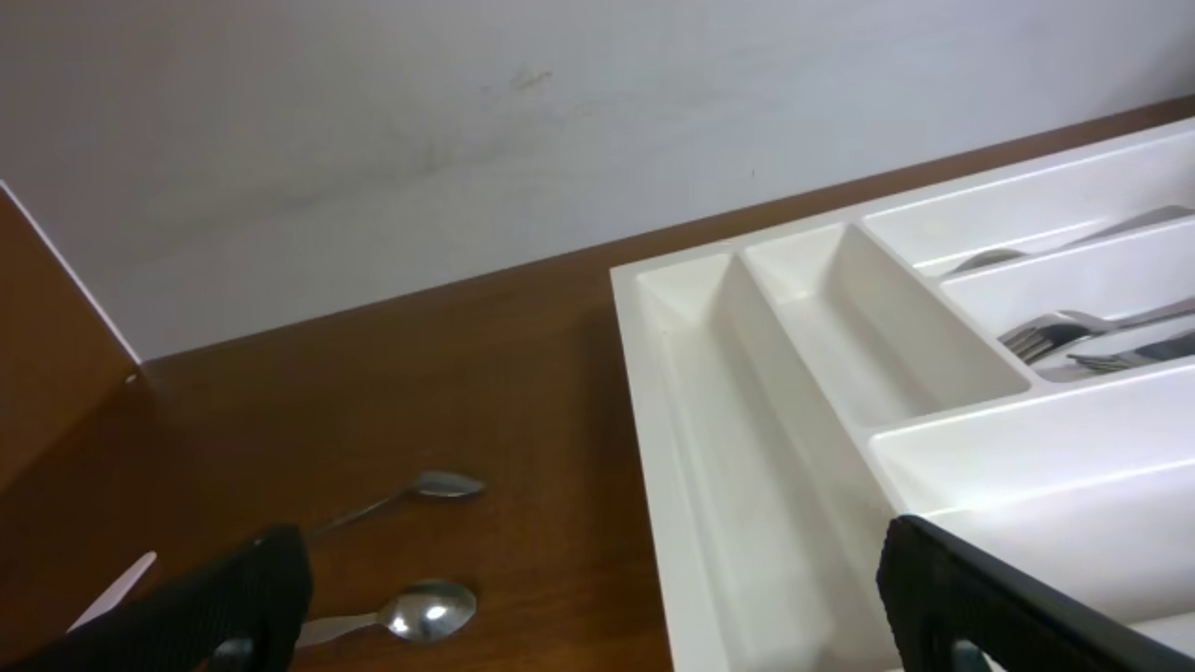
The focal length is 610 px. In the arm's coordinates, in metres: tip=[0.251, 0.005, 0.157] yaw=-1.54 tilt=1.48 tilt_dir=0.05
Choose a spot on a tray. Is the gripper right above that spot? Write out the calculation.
Tray: at (856, 329)
Where the gripper would land: below the picture
Gap right in the picture: about 0.134 m
Gap up in the picture: about 0.274 m
Picture right, in the arm's axes = (cos(yaw), sin(yaw)) = (cos(-1.54), sin(-1.54)) = (0.031, -1.000)
Picture up, in the arm's axes = (-sin(yaw), cos(yaw)) = (1.000, 0.031)
Move = gap right * picture right + gap up * picture up = 0.134 * (0.031, -1.000) + 0.274 * (1.000, 0.031) = (0.278, -0.126) m
Target = tip + move = (0.251, 0.005) + (0.278, -0.126) = (0.529, -0.121) m
Length of the move = sqrt(0.278^2 + (-0.126)^2) = 0.305 m
Lined up (within 0.02 m)? 0.305 >= 0.02, so no
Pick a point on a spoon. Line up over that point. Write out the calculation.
Spoon: at (430, 613)
Where the gripper would land: below the picture
Gap right in the picture: about -0.120 m
Gap up in the picture: about 0.112 m
Picture right, in the arm's axes = (cos(yaw), sin(yaw)) = (cos(-1.54), sin(-1.54)) = (0.031, -1.000)
Picture up, in the arm's axes = (-sin(yaw), cos(yaw)) = (1.000, 0.031)
Move = gap right * picture right + gap up * picture up = -0.120 * (0.031, -1.000) + 0.112 * (1.000, 0.031) = (0.108, 0.123) m
Target = tip + move = (0.251, 0.005) + (0.108, 0.123) = (0.359, 0.128) m
Length of the move = sqrt(0.108^2 + 0.123^2) = 0.164 m
Lined up already (within 0.02 m)? 0.164 >= 0.02, so no
